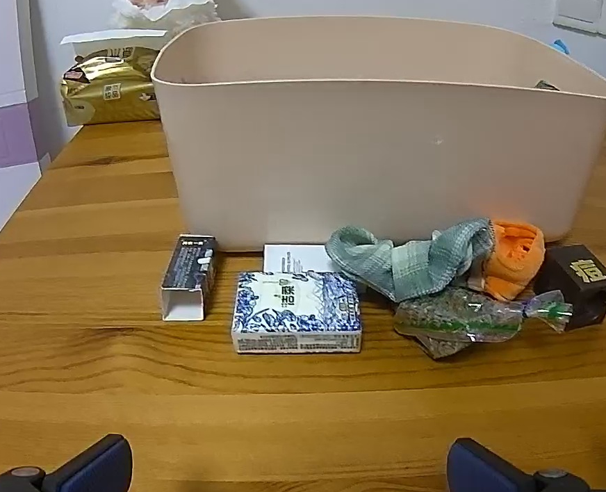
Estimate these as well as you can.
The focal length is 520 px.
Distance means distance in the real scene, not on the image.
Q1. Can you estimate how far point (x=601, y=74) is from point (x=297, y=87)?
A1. 772 mm

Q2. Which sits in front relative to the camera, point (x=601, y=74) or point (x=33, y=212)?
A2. point (x=33, y=212)

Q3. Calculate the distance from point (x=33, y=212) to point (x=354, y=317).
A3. 305 mm

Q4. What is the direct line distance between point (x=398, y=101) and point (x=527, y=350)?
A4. 153 mm

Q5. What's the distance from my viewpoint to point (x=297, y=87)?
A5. 259 mm

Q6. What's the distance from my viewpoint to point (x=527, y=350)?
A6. 269 mm

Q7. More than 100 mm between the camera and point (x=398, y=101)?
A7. yes

